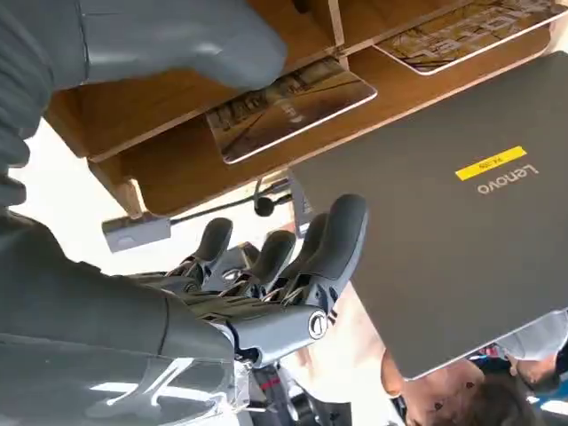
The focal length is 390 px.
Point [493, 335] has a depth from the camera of twenty-eight centimetres.
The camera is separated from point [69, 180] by thirty-one centimetres.
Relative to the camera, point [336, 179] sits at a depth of thirty-nine centimetres.
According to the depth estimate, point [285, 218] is fifty-six centimetres from the camera.
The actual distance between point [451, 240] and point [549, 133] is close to sixteen centimetres.
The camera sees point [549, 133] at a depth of thirty-eight centimetres.
